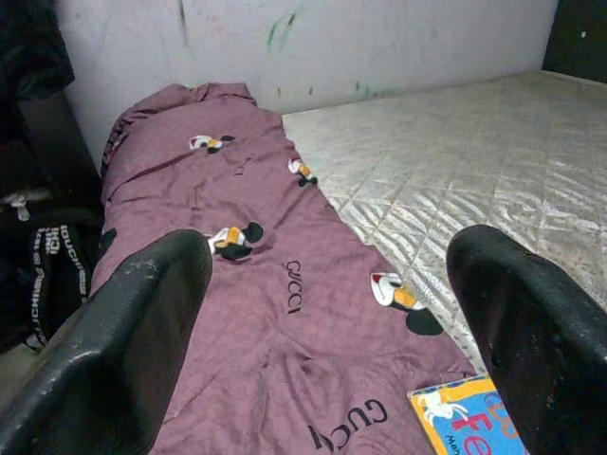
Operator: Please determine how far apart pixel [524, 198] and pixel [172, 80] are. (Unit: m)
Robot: 1.072 metres
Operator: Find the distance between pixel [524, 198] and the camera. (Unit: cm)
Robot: 80.8 centimetres
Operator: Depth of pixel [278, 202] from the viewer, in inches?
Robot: 32.3 inches
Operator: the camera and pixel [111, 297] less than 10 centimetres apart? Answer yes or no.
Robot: yes
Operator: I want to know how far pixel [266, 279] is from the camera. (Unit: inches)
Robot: 24.1 inches
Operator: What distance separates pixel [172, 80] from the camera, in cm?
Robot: 124.6 centimetres
